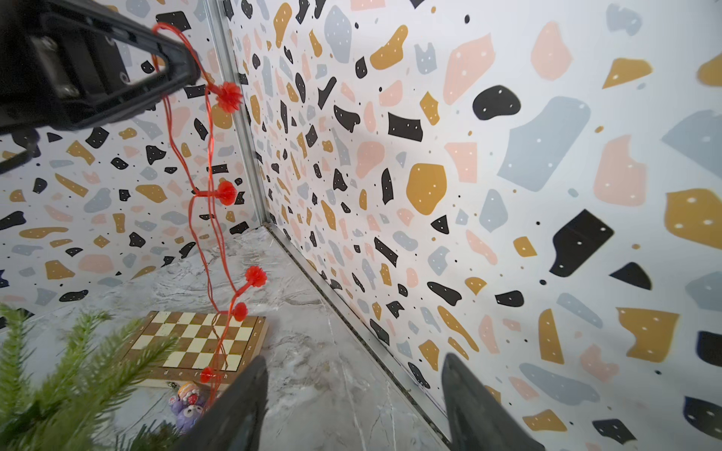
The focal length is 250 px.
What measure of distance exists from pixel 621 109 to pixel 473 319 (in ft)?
0.777

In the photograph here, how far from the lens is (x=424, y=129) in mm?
278

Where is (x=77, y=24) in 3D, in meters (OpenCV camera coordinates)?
(-0.145, -0.097, 0.132)

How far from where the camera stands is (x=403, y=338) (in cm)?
45.7

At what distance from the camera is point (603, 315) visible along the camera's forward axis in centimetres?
20.6

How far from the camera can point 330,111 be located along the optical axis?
396 mm

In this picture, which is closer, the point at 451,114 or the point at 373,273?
the point at 451,114

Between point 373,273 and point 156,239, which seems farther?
point 156,239

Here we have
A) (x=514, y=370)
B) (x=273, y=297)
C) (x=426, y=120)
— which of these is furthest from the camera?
(x=273, y=297)

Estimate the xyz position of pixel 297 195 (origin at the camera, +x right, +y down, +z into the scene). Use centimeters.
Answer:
(-13.9, -6.4, 60.5)

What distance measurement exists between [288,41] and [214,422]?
0.488m

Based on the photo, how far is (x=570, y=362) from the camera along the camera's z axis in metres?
0.239

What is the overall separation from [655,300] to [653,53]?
5.95 inches

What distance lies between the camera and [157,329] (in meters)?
0.482

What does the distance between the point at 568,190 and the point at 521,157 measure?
0.042m

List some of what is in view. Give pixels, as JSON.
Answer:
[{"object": "string lights", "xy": [226, 192]}]

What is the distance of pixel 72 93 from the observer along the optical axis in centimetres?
14.6

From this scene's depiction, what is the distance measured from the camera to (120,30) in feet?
0.456
